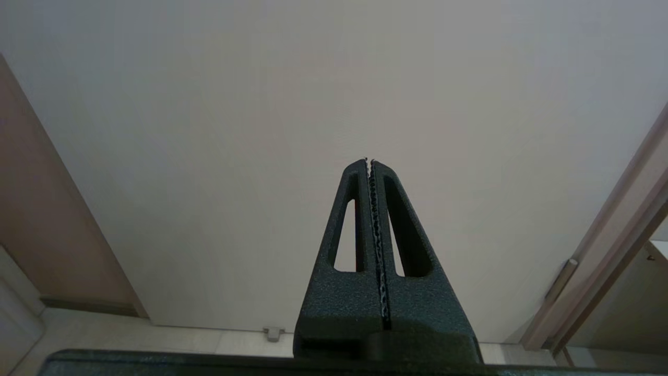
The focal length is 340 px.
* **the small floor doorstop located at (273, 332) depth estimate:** 32.0 in
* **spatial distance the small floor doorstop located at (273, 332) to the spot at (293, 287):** 6.9 in
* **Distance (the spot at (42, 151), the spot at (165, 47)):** 14.2 in
